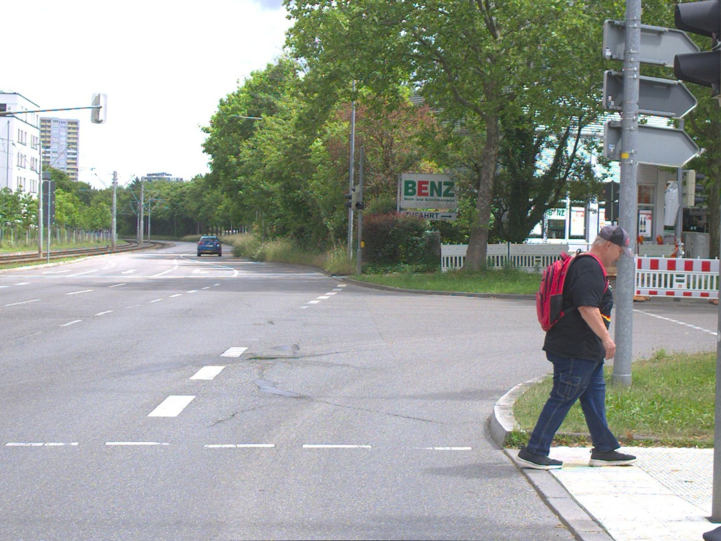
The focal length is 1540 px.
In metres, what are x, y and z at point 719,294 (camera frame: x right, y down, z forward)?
(8.41, 0.57, 36.28)

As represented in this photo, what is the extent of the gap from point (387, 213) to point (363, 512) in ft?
152

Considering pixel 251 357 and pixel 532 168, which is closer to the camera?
pixel 251 357

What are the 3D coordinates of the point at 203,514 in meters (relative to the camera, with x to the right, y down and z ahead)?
(-0.87, 1.35, 8.60)

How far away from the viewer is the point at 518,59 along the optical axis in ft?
143

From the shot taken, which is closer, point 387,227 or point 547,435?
point 547,435

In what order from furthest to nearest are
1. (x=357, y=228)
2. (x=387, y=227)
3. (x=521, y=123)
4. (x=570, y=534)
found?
(x=357, y=228)
(x=387, y=227)
(x=521, y=123)
(x=570, y=534)

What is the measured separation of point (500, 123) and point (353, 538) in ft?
129

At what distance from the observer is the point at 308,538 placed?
7.85 meters

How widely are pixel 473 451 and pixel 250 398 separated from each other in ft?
12.1

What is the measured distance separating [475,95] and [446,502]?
134 ft

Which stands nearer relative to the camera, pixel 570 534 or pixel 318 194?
pixel 570 534

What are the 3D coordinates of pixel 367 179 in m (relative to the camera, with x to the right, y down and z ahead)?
(0.28, -3.38, 57.78)

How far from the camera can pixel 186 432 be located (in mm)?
11849

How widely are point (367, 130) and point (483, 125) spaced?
5499 millimetres

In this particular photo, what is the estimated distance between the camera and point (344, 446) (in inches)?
444

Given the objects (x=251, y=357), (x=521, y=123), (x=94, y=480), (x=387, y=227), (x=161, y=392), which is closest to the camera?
(x=94, y=480)

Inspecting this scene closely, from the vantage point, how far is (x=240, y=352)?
19.1 m

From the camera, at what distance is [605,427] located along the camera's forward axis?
9.91m

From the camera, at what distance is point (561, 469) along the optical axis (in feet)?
32.4

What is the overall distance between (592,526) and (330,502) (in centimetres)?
163

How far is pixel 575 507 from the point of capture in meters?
8.73

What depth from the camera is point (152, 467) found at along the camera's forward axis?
10115 millimetres
